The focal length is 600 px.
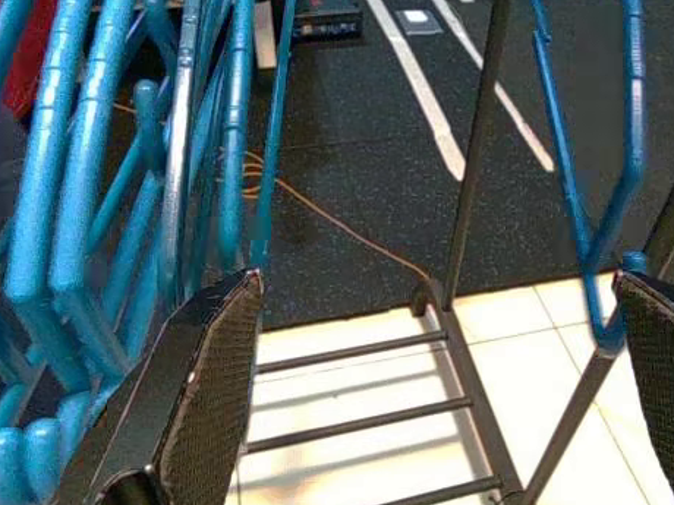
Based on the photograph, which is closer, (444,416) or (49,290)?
(49,290)

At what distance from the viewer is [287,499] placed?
0.84 metres

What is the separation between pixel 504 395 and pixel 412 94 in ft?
2.62

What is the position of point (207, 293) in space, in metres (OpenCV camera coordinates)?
(-0.021, 0.007, 0.101)

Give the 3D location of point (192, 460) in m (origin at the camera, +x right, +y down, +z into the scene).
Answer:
(-0.019, 0.027, 0.081)

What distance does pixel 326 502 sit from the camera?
0.84m

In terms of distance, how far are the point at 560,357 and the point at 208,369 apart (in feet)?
3.24

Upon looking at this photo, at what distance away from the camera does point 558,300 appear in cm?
105.2

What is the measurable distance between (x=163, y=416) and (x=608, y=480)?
0.94m

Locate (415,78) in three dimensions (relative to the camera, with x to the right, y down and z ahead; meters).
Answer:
(0.202, -0.451, 1.485)

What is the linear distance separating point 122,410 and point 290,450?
853 millimetres

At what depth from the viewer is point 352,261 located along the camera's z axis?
1.09m

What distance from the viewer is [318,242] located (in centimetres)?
111.5

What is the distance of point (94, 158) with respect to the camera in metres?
0.11

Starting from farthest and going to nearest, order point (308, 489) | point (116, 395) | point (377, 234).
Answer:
point (377, 234) > point (308, 489) > point (116, 395)

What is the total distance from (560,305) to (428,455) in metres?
0.37

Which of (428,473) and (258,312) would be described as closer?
(258,312)

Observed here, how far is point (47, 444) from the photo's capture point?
117 mm

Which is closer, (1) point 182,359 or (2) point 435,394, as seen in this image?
(1) point 182,359

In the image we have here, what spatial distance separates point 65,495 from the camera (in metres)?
0.07

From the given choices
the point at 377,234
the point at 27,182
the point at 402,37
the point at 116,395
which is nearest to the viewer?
the point at 116,395

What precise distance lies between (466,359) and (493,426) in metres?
0.10

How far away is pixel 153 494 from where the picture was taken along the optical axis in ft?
0.24
